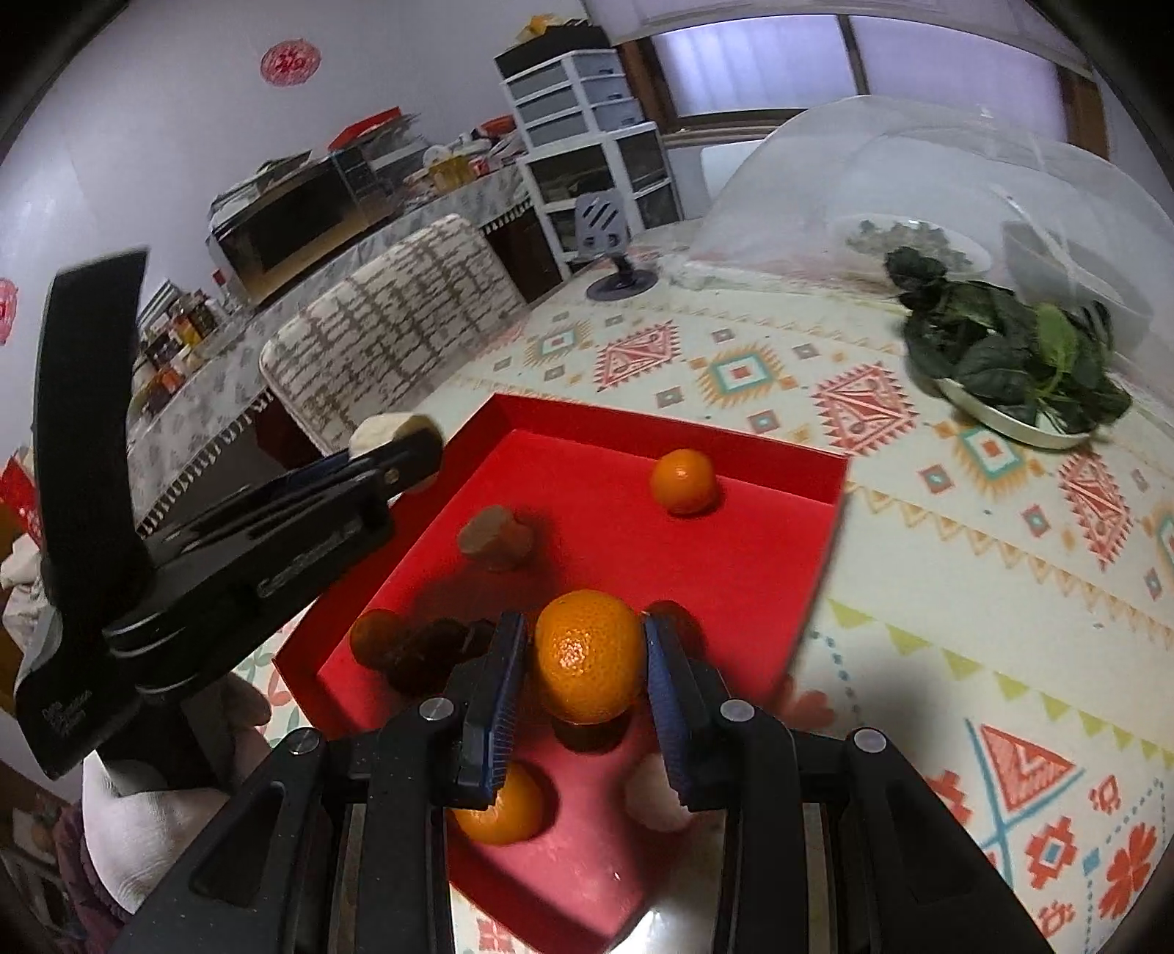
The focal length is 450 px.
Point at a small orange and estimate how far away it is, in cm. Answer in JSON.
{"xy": [682, 481], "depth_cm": 20.4}
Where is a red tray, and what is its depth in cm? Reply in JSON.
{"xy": [569, 468], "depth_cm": 27.4}
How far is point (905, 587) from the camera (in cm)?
16.1
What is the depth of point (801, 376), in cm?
26.9
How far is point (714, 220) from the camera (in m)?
0.363
